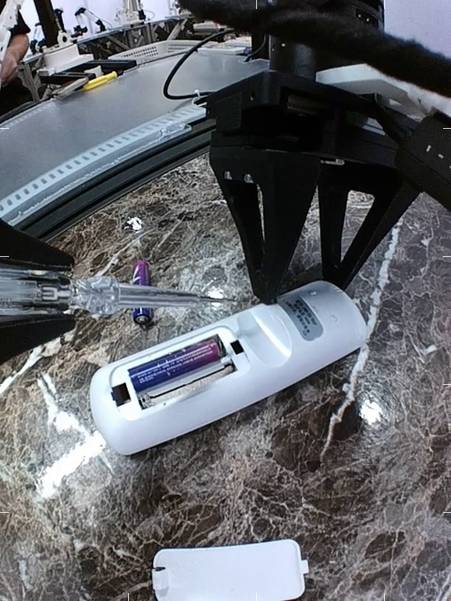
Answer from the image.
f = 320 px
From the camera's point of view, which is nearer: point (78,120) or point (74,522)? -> Point (74,522).
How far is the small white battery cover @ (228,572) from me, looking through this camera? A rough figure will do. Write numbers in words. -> Ten centimetres.
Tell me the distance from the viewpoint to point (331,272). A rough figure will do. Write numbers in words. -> Eighteen centimetres.
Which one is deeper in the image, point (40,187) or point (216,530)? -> Point (40,187).
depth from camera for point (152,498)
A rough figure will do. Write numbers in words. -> Twelve centimetres.
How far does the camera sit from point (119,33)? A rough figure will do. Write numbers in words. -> Two hundred thirty-six centimetres.
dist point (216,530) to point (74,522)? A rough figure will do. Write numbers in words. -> Seven centimetres.
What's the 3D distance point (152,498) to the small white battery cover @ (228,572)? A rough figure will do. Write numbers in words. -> Five centimetres.
